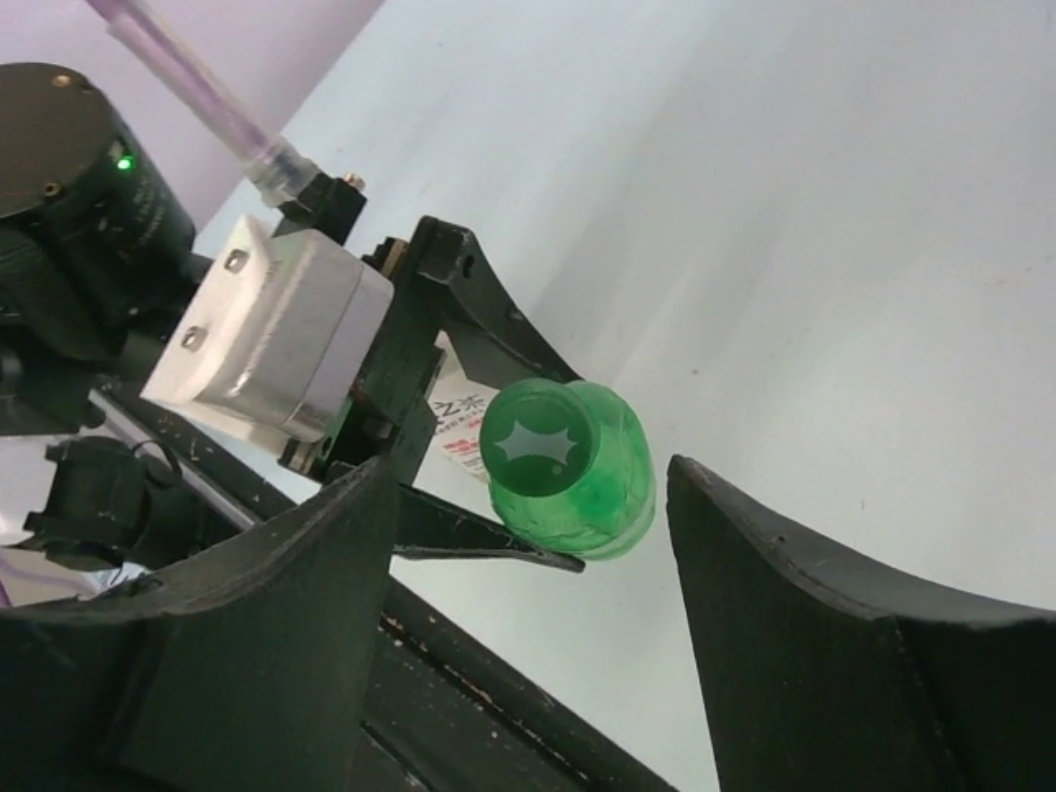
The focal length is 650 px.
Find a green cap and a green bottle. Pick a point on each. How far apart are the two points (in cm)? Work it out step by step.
Green cap: pixel (537, 433), depth ≈ 16.5 cm
Green bottle: pixel (566, 457), depth ≈ 16.5 cm
Gap in the image plane ≈ 1.0 cm
Depth gap = 16.5 - 16.5 = 0.0 cm
Straight-line distance = √(gap in the image plane² + depth gap²) = √(1.0² + 0.0²) = 1.0 cm
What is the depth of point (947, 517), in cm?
39.5
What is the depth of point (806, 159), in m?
0.526
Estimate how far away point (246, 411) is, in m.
0.133
